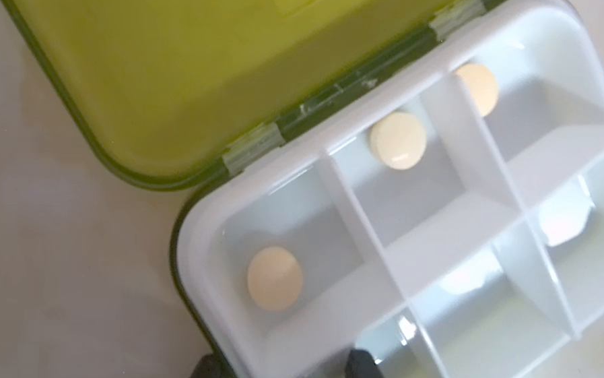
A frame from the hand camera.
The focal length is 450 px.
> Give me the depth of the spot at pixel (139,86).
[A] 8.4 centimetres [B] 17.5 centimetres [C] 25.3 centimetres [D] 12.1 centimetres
A
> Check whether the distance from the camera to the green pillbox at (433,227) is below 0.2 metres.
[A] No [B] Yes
B
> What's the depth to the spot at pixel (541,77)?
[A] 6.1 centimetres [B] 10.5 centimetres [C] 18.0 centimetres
B
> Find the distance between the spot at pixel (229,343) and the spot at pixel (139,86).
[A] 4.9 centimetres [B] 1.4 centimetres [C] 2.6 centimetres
A
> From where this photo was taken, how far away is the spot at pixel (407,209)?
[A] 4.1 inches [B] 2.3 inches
A
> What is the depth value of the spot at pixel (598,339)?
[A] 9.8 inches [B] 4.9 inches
B
